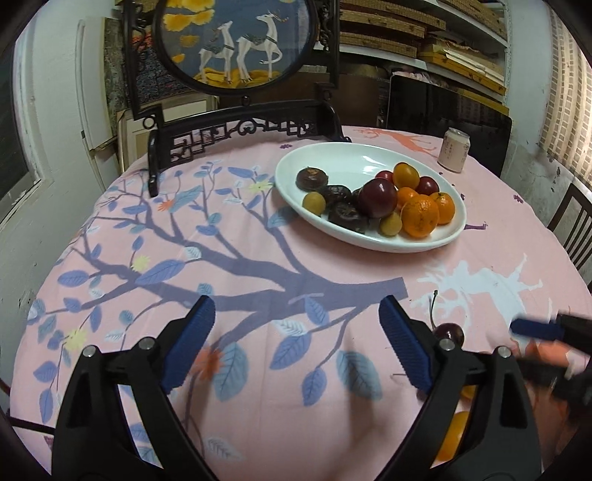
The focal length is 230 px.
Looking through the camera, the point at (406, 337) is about 82 mm away.
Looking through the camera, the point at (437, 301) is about 173 mm away.
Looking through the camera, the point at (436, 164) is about 420 mm away.
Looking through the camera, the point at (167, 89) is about 941 mm away.
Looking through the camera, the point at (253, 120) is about 387 mm away.
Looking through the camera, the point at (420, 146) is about 501 mm away.
